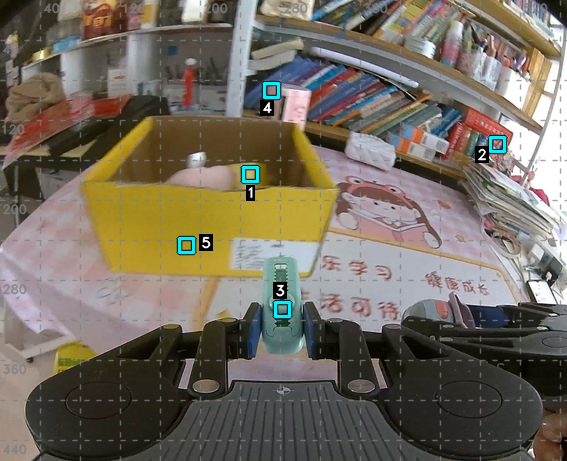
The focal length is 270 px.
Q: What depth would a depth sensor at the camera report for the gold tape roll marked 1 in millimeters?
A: ~319 mm
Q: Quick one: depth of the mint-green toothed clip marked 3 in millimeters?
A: ~123 mm
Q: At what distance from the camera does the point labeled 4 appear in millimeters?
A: ~434 mm
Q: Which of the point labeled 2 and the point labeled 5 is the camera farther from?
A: the point labeled 2
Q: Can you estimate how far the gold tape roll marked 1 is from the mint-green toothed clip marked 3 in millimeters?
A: ~232 mm
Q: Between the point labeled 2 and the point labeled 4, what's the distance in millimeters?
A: ~703 mm
